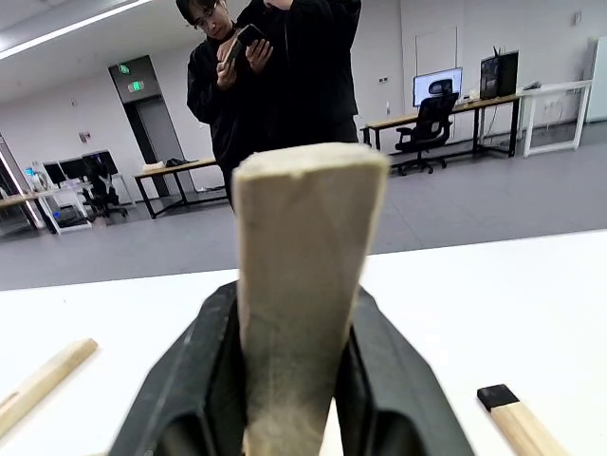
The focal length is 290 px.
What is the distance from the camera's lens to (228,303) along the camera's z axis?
0.239ft

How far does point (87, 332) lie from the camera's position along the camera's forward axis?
385 millimetres

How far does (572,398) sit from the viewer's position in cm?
20.3

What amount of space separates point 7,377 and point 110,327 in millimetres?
119

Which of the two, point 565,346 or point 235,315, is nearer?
point 235,315

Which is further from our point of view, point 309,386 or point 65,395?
point 65,395

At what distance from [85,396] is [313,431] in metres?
0.327

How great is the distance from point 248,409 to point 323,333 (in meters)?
0.029

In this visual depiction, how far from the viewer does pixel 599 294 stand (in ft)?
0.916

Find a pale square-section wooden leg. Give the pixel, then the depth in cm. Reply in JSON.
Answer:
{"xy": [302, 247], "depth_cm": 5.5}

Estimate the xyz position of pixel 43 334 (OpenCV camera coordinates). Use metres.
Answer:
(-0.364, 0.123, 0.401)

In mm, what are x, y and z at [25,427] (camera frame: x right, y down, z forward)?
(-266, 173, 268)

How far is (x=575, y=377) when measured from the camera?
8.49 inches

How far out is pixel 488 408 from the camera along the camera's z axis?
8.13 inches

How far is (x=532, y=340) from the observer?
25.2 centimetres

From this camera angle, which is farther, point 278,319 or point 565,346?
point 565,346

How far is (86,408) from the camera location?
0.909 ft
